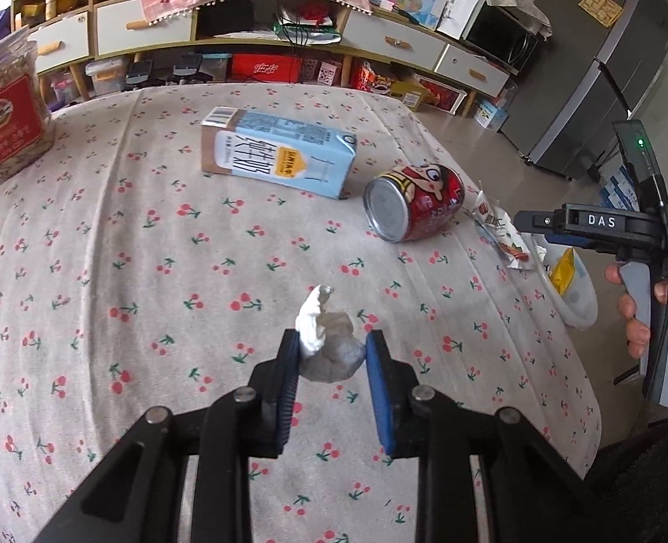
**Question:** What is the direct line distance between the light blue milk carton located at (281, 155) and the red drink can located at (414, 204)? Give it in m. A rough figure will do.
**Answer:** Around 0.10 m.

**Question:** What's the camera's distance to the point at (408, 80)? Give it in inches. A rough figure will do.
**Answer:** I'd say 45 in.

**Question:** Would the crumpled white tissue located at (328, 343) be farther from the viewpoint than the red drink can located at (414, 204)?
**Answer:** no

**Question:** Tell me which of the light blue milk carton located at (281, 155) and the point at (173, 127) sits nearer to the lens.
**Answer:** The closer one is the light blue milk carton located at (281, 155).

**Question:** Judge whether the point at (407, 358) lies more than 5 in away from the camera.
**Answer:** yes

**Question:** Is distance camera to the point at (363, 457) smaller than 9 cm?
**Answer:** no

